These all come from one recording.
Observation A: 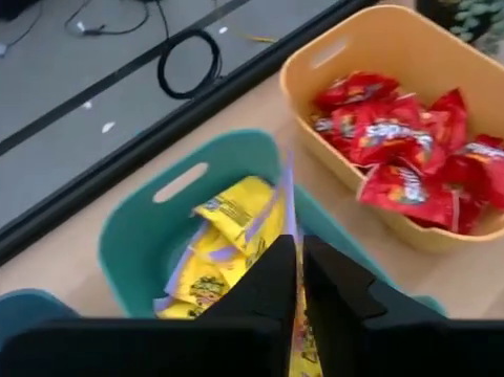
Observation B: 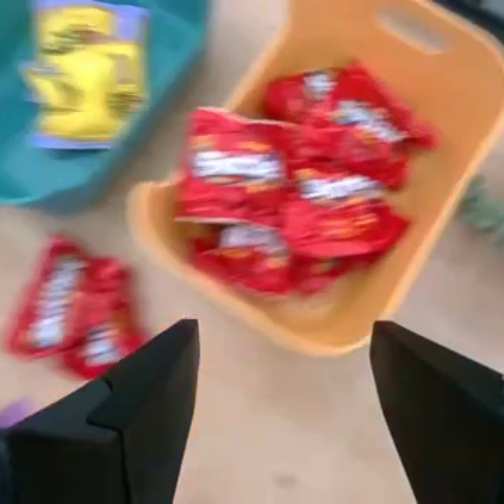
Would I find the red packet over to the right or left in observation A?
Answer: right
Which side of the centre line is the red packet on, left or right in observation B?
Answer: left
